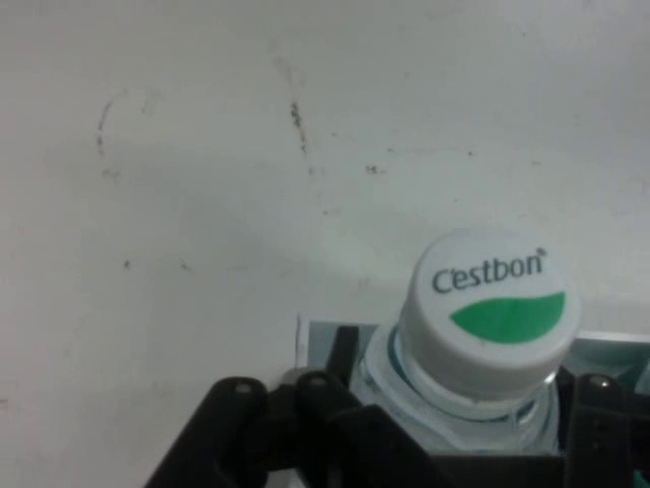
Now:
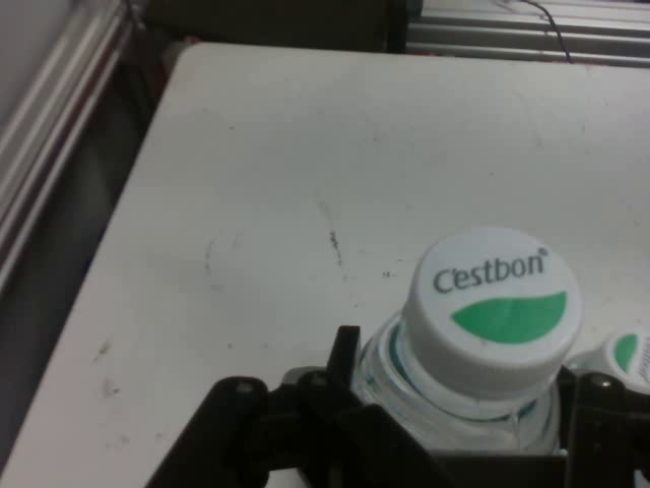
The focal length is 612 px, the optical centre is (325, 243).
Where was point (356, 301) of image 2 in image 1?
[327, 206]
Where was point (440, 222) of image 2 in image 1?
[451, 99]
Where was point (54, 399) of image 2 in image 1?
out of view
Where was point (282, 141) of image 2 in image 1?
out of view
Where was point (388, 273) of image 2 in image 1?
[374, 168]
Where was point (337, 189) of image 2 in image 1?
[304, 42]
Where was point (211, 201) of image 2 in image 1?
[112, 45]
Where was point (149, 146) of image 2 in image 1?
out of view
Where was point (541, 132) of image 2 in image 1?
out of view
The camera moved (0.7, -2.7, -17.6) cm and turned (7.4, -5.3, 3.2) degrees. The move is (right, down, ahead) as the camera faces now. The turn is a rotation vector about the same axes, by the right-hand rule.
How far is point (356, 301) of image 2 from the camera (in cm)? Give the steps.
Same point in image 1: (327, 206)
Lens distortion: small
Corrected for the turn = (327, 206) rotated by (-7.4, 5.3, -3.2) degrees = (384, 284)
Parallax in x = 384 − 356 = 28 px
Pixels from centre = 384 − 325 = 59 px
Depth = (focal length × move right − pixels from centre × move ahead) / parallax = (612 × 0.7 − 59 × (-17.6)) / 28 = (428.4 − (-1038.4)) / 28 = 1466.8 / 28 = 52.4 cm
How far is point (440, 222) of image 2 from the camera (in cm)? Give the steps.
Same point in image 1: (451, 99)
Lens distortion: small
Corrected for the turn = (451, 99) rotated by (-7.4, 5.3, -3.2) degrees = (502, 170)
Parallax in x = 502 − 440 = 62 px
Pixels from centre = 502 − 325 = 177 px
Depth = (focal length × move right − pixels from centre × move ahead) / parallax = (612 × 0.7 − 177 × (-17.6)) / 62 = (428.4 − (-3115.2)) / 62 = 3543.6 / 62 = 57.2 cm
